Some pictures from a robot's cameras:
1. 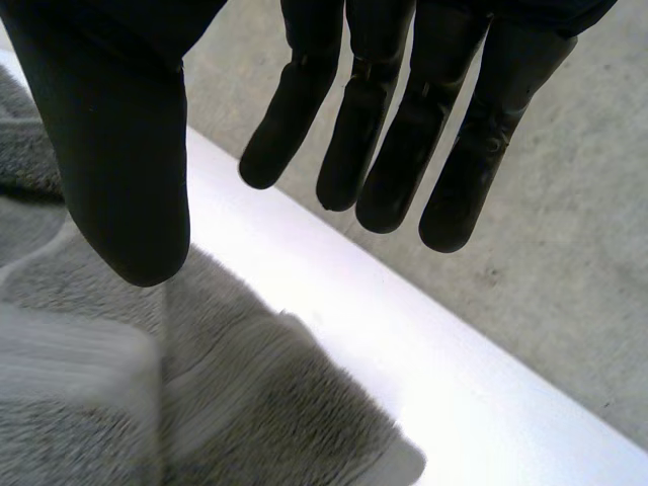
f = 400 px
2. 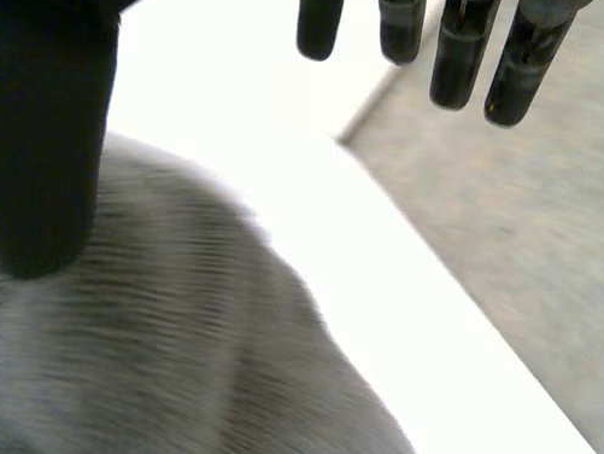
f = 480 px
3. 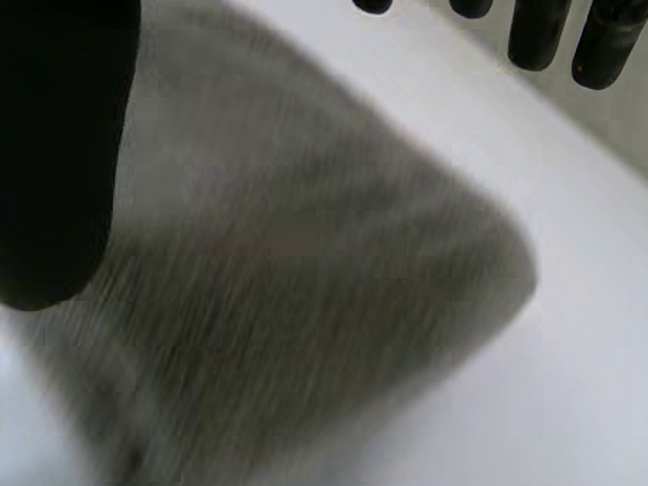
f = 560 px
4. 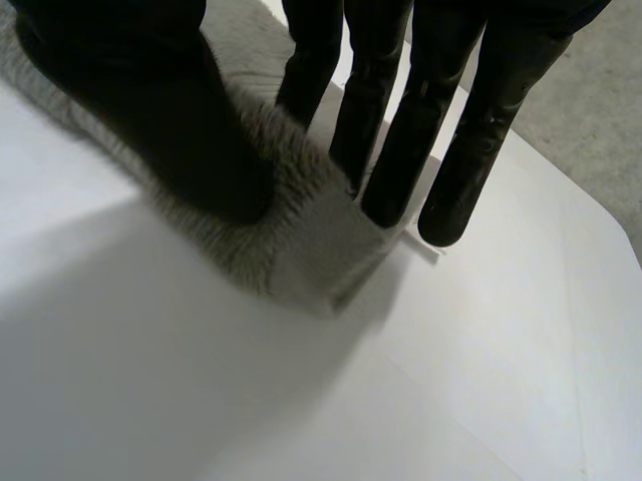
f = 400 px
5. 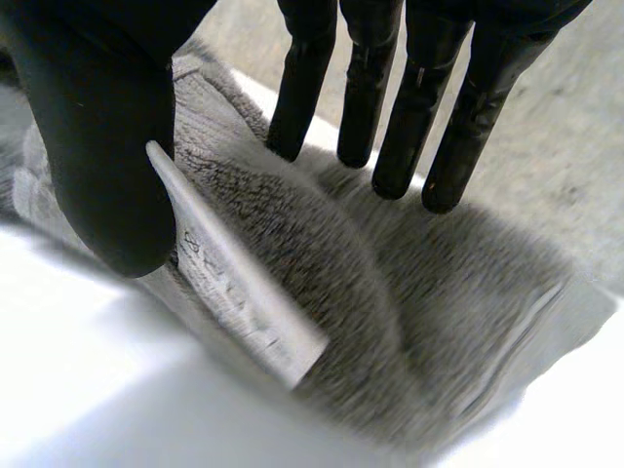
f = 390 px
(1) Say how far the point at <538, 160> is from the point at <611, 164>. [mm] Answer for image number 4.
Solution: Approx. 109 mm.
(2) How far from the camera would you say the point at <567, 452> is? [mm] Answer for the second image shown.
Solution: Approx. 490 mm.
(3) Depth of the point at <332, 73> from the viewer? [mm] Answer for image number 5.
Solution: Approx. 609 mm.
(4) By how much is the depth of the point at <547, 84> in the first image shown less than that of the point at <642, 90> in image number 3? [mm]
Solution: 89 mm.
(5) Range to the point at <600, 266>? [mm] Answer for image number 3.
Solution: Approx. 444 mm.
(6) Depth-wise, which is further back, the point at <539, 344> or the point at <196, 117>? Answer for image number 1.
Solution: The point at <196, 117>.
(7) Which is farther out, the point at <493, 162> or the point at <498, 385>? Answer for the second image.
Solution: The point at <493, 162>.
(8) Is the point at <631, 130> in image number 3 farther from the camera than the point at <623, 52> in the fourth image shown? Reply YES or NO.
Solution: YES.
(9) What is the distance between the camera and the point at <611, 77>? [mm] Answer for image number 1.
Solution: Approx. 444 mm.
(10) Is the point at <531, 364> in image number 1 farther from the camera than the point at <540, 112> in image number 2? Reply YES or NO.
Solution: NO.
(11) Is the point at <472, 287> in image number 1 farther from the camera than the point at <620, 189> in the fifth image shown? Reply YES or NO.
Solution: YES.
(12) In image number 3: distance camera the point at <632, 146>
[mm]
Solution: Approx. 582 mm.
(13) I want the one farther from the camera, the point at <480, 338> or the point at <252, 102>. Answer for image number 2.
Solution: The point at <252, 102>.
